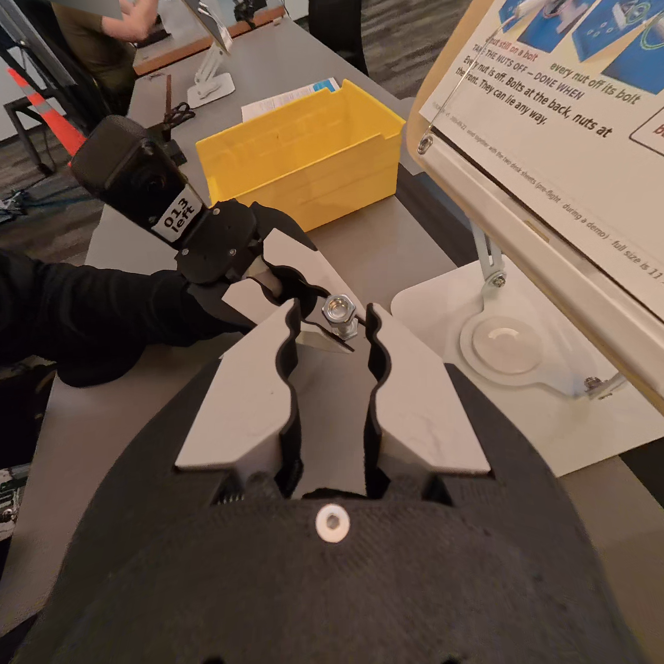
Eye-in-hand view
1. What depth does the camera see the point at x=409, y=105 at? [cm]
Approximately 59.5 cm.
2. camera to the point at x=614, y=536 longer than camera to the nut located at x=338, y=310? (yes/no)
Yes.
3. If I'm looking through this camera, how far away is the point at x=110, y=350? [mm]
Approximately 376 mm.
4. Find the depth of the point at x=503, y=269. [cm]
Approximately 30.0 cm.
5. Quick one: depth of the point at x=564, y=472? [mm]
Approximately 223 mm.
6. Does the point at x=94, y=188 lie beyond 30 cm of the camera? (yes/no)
No.
